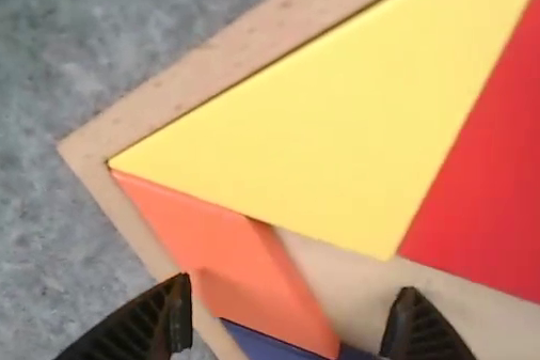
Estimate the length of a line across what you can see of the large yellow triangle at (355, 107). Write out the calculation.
Real size: about 3.9 cm
Edges: (316, 40), (415, 211)
Size in pixels = sqrt((415 - 316)^2 + (211 - 40)^2) = 198 px
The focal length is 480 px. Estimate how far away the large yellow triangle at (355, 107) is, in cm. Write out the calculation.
Distance from the camera = focal length * real size / size in pixels = 480 * 3.9 / 198 = 9.5 cm
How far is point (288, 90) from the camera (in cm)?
9.1
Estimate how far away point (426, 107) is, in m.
0.085
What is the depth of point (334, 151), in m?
0.095
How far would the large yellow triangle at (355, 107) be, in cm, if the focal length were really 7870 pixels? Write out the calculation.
Distance from the camera = focal length * real size / size in pixels = 7870 * 3.9 / 198 = 155.0 cm
